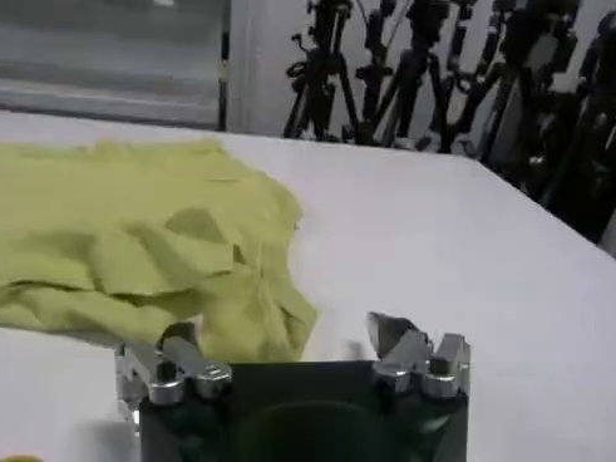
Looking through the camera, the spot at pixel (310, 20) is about 5 feet away.
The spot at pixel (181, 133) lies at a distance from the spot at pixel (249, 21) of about 3 feet.
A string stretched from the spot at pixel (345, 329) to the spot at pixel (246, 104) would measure 4 feet.
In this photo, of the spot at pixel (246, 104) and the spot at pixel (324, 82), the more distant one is the spot at pixel (246, 104).
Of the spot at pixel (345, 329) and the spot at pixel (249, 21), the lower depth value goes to the spot at pixel (345, 329).
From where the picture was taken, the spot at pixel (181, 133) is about 2 feet away.
